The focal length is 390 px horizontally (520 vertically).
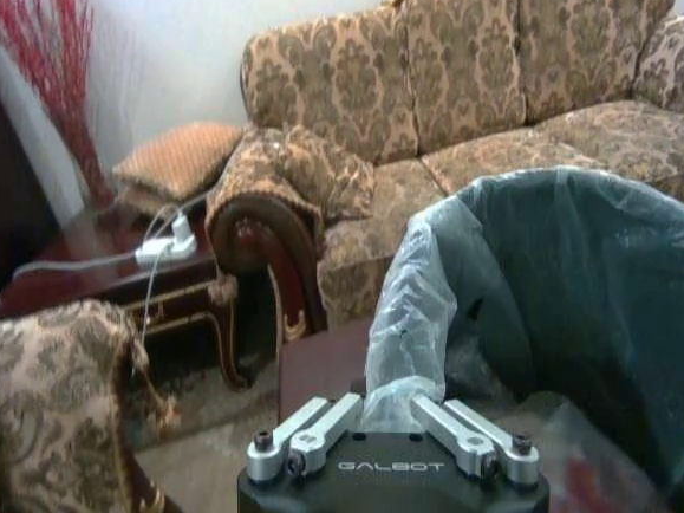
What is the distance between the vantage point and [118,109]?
6.682 ft

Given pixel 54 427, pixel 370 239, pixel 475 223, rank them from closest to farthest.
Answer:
1. pixel 475 223
2. pixel 54 427
3. pixel 370 239

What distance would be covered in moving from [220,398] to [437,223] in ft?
5.109

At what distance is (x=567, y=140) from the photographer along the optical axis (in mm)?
1669

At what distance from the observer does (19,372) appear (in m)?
0.831

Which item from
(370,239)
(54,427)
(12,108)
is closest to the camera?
(54,427)

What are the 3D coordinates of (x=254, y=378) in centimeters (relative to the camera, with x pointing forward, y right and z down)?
(169.8, -38.0, 40.1)

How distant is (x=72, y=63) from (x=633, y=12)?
2649mm

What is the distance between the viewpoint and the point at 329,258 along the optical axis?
1397 mm

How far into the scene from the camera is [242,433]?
1526mm

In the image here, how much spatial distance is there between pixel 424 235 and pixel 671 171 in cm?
158.3

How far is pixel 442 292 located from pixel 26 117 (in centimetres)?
246.8

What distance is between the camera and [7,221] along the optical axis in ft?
6.233

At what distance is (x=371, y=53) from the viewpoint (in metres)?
1.779

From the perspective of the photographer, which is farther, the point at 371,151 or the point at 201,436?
the point at 371,151

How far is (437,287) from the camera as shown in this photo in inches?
10.59

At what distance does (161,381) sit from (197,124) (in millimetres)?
903

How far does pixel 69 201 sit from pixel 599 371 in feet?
8.338

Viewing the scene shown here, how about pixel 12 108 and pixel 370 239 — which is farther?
pixel 12 108

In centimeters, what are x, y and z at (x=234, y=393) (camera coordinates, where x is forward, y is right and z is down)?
(166.7, -45.9, 43.9)

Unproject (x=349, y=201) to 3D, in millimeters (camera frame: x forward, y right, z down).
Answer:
(1500, 29, -160)

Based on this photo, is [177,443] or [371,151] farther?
[371,151]

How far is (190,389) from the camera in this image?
1.718 m
